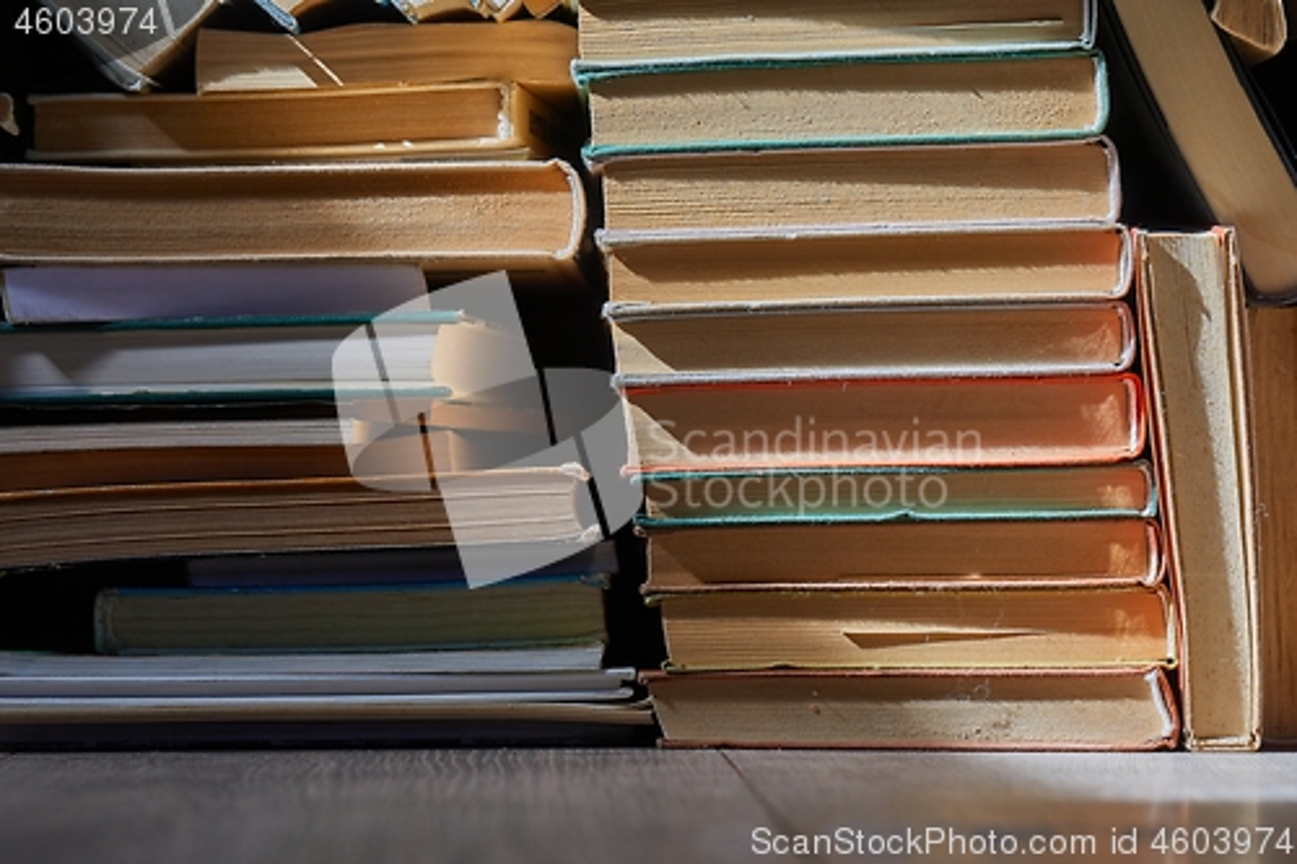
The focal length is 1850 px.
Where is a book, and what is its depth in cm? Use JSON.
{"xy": [914, 709], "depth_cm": 46.4}
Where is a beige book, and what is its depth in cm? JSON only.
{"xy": [299, 125], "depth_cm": 48.7}
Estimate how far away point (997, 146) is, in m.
0.458
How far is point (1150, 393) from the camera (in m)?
0.456
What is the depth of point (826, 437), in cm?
46.6
